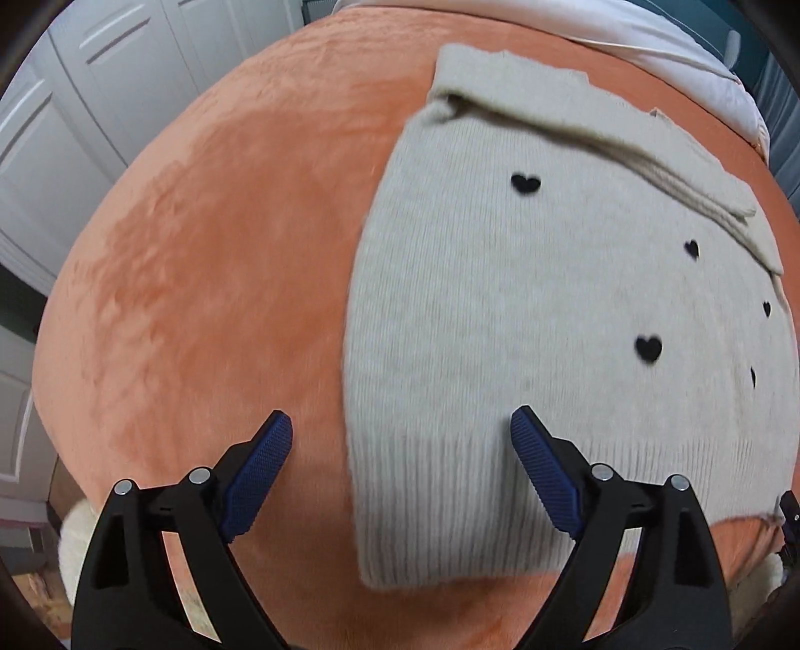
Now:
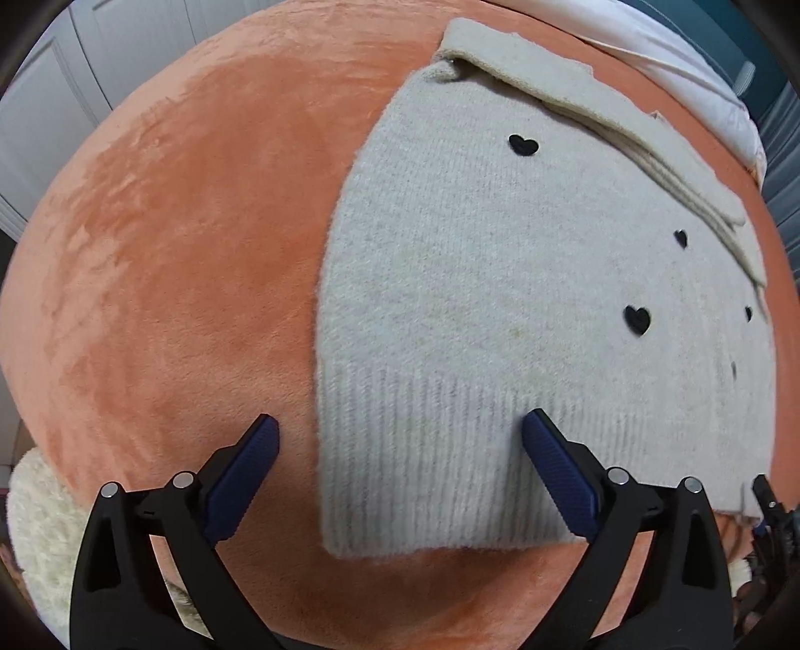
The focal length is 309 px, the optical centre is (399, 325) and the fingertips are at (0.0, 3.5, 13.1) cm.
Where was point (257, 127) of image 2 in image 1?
[267, 193]
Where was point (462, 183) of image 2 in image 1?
[468, 238]
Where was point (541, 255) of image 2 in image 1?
[549, 301]
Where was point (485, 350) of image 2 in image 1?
[497, 405]
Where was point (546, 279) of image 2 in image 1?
[555, 325]
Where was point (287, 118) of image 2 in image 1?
[294, 181]
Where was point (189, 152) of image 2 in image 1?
[205, 224]
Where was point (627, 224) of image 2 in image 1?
[635, 248]
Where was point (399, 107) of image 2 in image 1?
[400, 160]
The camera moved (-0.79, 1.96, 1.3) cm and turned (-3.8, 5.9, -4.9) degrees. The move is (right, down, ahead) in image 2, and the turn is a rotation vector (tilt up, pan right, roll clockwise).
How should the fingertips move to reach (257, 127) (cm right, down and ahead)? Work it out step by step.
In image 1: (267, 193)
Lens distortion: too large to triangulate
Depth ≈ 15.9 cm
Right of the camera ≈ -9.5 cm
Down from the camera ≈ -13.2 cm
From the fingertips = (right, down, depth) - fingertips = (-9.5, -13.2, 15.9) - (0.0, 3.5, 13.1) = (-9.5, -16.7, 2.8) cm
Between the fingers? no
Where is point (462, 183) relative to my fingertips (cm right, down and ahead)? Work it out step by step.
In image 1: (468, 238)
Lens distortion: too large to triangulate
Depth ≈ 15.1 cm
Right of the camera ≈ 3.4 cm
Down from the camera ≈ -7.6 cm
From the fingertips = (right, down, depth) - fingertips = (3.4, -7.6, 15.1) - (0.0, 3.5, 13.1) = (3.4, -11.1, 2.0) cm
Between the fingers? no
